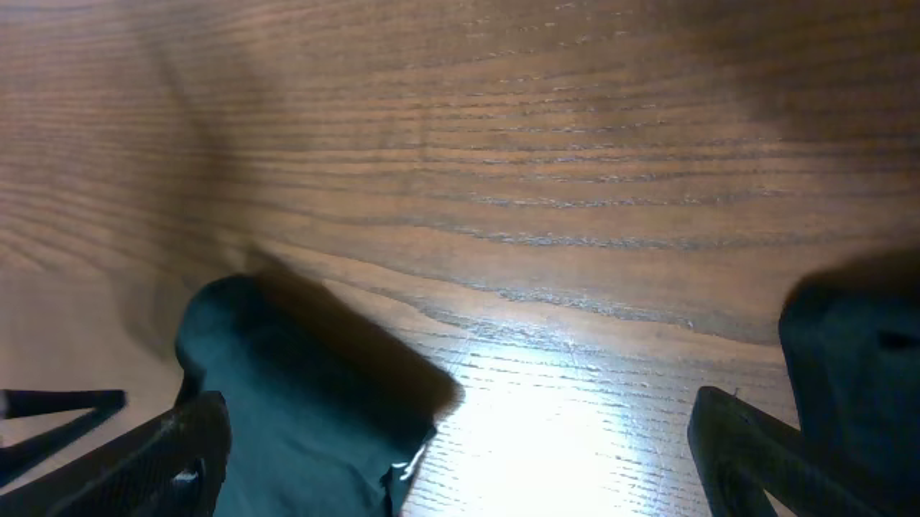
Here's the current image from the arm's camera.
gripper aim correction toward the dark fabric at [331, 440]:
6 cm to the left, 11 cm down.
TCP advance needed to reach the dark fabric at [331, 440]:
10 cm.
